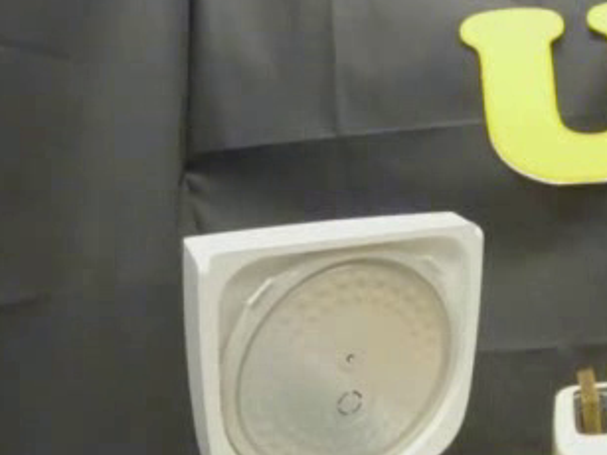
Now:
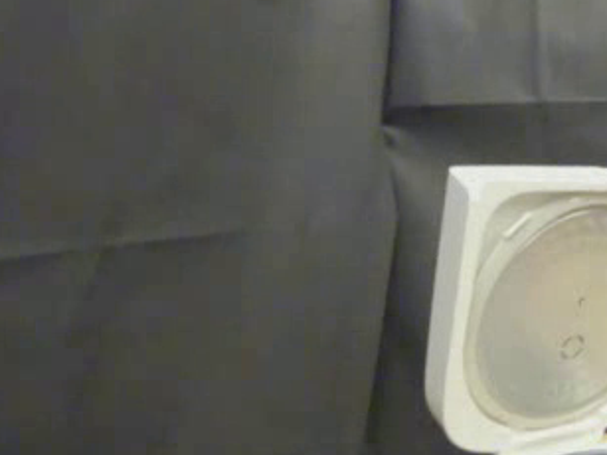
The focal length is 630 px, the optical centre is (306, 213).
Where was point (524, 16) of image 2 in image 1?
[321, 49]
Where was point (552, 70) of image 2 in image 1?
[350, 102]
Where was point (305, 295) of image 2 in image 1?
[117, 352]
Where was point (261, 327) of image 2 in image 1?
[75, 388]
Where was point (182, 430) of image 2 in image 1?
out of view
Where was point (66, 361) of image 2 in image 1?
out of view
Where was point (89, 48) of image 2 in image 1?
out of view
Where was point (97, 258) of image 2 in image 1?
out of view
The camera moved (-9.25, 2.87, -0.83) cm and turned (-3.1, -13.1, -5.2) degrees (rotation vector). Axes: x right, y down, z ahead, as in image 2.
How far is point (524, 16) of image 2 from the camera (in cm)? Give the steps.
Match in image 1: (321, 49)
Lens distortion: too large to triangulate
Depth ≈ 106.0 cm
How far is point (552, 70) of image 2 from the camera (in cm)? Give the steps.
Match in image 1: (350, 102)
Lens distortion: too large to triangulate
Depth ≈ 102.2 cm
